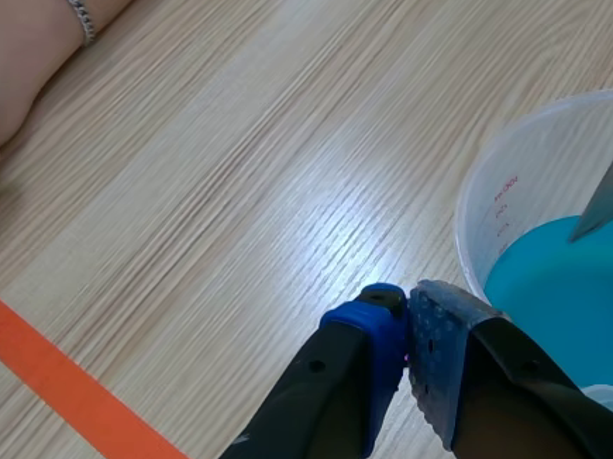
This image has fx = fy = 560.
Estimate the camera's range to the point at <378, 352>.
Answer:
10.7 centimetres
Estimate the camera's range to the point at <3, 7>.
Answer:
34.7 centimetres
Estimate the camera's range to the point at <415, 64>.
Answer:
30.6 centimetres
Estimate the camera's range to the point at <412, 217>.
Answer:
25.1 centimetres
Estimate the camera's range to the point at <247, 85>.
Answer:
32.9 centimetres
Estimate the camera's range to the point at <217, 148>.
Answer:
30.6 centimetres
